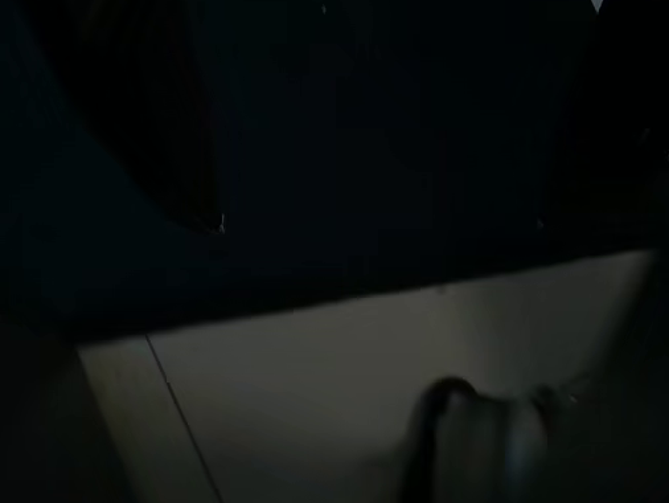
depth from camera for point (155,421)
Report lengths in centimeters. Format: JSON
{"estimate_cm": 51.3}
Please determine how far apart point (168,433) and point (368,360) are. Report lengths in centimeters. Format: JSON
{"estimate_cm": 22.3}
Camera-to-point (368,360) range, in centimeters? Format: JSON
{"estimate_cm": 57.9}
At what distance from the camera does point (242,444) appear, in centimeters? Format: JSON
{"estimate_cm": 52.7}
